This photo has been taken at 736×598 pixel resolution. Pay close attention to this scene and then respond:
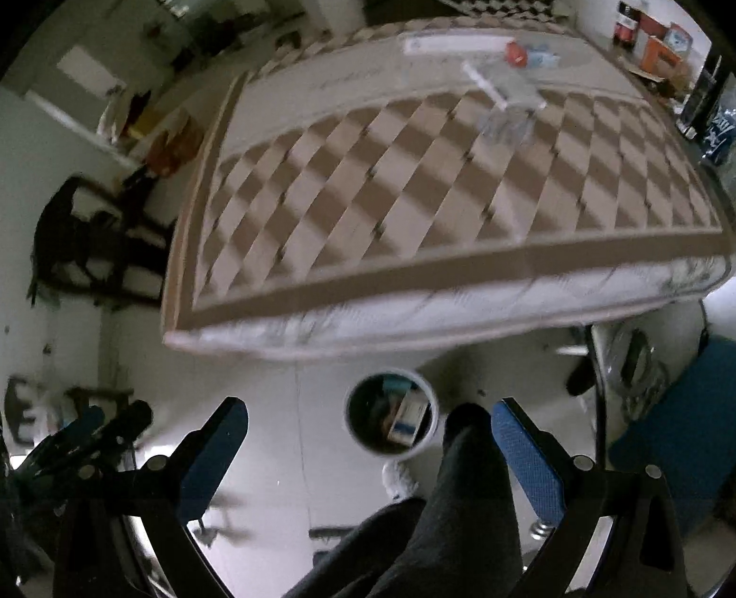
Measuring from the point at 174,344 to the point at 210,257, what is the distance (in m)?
0.150

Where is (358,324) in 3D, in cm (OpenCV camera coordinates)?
(-1.1, 2.8, 32.8)

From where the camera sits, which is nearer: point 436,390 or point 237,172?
point 237,172

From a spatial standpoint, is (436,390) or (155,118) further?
(155,118)

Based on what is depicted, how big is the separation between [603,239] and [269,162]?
0.459m

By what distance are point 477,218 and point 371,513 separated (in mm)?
1059

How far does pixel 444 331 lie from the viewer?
349 millimetres

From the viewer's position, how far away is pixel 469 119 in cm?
32.7

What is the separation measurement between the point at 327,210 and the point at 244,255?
12.5 cm

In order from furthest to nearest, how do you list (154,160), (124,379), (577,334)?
(154,160) > (124,379) > (577,334)

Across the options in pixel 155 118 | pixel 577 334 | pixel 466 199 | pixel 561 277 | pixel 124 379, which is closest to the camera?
pixel 561 277

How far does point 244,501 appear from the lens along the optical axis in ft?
3.328

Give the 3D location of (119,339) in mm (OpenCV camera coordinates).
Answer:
(-1781, 256, 1535)

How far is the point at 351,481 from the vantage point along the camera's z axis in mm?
934

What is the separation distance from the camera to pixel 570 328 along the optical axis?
0.866 metres

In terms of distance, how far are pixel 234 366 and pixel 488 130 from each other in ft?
4.135

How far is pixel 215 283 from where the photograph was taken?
1.193 feet

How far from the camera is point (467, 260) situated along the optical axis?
279 millimetres

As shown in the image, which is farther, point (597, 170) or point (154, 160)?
point (154, 160)

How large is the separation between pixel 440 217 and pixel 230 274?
0.886ft

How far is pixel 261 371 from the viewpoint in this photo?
3.761 feet

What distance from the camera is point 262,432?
107.6 centimetres

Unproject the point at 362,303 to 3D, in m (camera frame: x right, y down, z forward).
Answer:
(-0.005, 0.005, 0.294)
